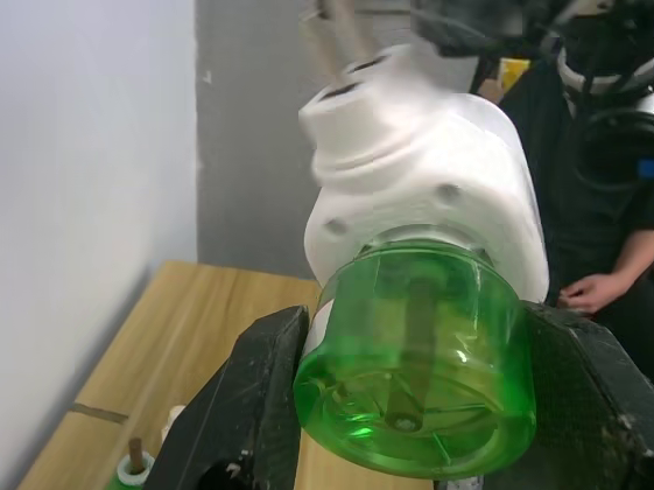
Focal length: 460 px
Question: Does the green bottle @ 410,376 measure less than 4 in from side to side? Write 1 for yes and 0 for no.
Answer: 1

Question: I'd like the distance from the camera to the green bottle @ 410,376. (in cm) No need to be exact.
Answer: Roughly 8 cm

